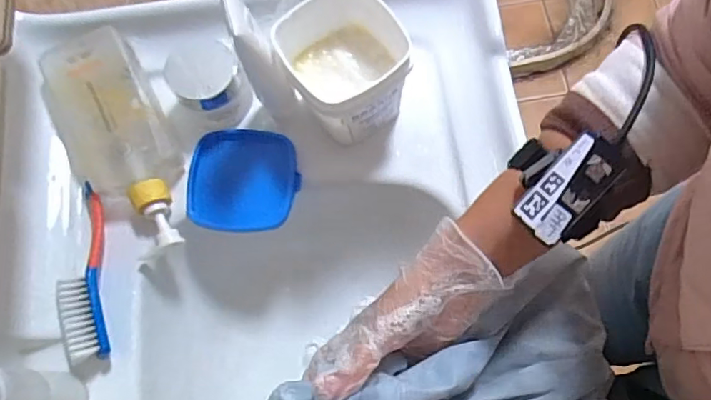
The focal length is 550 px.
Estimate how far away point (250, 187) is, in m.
0.487
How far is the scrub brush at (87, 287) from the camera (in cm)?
45.3
